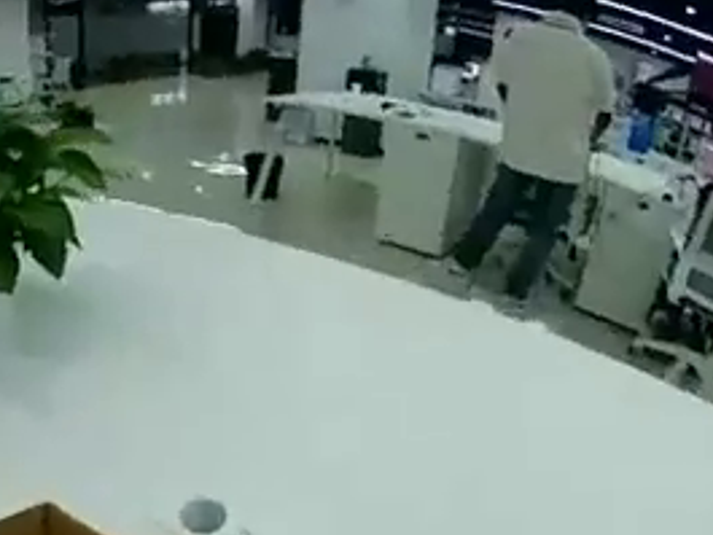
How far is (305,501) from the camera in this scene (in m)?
0.472

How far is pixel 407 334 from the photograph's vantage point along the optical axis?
30.90 inches

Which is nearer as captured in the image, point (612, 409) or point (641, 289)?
point (612, 409)

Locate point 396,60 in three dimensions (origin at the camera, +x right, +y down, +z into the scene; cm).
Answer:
(42.7, -194.7, 504.6)

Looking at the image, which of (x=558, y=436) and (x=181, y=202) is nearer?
(x=558, y=436)

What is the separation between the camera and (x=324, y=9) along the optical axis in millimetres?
5087

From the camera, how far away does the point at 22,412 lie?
0.524 metres

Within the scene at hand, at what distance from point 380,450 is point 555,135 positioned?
2.040m

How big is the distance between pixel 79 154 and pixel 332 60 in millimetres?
4920

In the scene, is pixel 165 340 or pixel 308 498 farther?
pixel 165 340

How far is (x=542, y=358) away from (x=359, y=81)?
4592 millimetres

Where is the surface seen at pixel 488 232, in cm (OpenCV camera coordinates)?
(63.7, -18.9, 271.4)

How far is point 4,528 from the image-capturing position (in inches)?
11.75

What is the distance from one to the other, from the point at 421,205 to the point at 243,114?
10.040ft

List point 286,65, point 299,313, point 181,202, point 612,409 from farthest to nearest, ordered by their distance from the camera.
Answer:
point 286,65, point 181,202, point 299,313, point 612,409

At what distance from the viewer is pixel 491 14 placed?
5491 millimetres

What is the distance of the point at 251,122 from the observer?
17.415 ft

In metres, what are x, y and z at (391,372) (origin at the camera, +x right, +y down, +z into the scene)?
(0.044, 0.127, 0.688)

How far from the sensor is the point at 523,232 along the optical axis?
287.8cm

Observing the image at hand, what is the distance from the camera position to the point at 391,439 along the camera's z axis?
571 mm

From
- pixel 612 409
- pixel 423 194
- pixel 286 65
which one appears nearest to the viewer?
pixel 612 409

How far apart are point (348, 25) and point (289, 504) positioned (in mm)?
5245

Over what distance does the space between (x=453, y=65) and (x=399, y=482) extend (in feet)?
17.815
